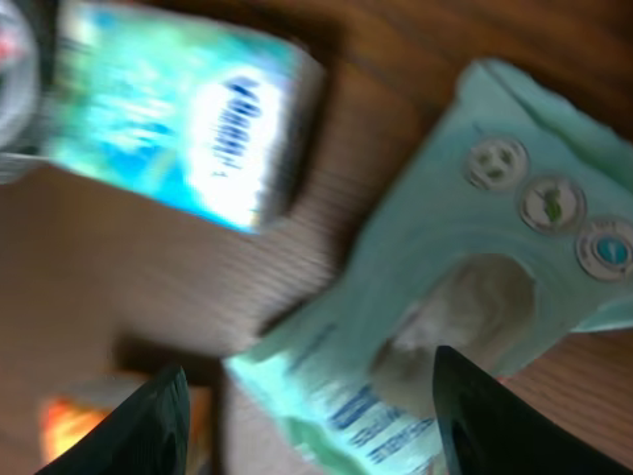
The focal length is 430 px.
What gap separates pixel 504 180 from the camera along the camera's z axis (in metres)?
0.105

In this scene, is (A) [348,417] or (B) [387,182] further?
(B) [387,182]

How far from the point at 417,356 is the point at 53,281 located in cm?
14.6

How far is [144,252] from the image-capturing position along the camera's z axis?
15.8cm

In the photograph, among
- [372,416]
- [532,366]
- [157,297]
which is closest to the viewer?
[372,416]

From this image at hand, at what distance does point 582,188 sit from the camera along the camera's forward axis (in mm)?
102

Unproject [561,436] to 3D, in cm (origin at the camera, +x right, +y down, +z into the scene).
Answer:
(3.5, 2.8, 6.2)

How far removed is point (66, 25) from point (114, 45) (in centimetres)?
2.2

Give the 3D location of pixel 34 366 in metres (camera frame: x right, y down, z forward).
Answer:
(-0.121, 0.055, 0.178)

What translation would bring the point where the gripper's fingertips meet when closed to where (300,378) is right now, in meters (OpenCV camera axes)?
(0.000, 0.004, 0.021)

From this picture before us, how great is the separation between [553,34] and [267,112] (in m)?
0.081

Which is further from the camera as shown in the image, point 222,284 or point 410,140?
point 222,284

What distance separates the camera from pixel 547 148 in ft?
0.347

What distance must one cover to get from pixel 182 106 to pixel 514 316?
0.330 feet

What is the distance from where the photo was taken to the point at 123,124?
0.391 ft

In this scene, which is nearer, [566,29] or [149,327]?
[566,29]

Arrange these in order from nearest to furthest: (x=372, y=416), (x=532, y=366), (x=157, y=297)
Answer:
(x=372, y=416)
(x=532, y=366)
(x=157, y=297)

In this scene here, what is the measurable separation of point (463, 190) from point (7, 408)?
0.211 meters

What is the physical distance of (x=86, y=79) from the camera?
11.9 cm

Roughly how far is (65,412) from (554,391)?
0.156 meters

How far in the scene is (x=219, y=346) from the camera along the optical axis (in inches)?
6.15

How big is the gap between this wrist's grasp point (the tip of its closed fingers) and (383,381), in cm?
2.7

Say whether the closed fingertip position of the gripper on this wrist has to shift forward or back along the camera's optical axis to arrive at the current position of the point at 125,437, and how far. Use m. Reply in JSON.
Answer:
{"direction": "back", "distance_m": 0.032}

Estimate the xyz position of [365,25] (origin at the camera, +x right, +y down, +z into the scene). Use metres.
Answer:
(0.015, -0.064, 0.129)

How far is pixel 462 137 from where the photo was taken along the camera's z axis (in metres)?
0.112

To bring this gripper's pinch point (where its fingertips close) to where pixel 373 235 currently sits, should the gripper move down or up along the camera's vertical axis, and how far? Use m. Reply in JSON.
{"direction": "up", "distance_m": 0.035}

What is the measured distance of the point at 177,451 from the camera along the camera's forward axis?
82mm
